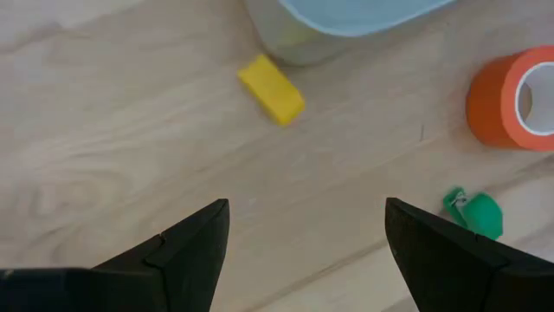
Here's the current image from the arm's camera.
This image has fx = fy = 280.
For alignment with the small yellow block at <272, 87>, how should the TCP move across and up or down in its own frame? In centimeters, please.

1 centimeter left / 4 centimeters up

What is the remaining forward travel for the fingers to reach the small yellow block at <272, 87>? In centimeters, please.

5 centimeters

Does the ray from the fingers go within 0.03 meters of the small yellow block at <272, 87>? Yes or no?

no

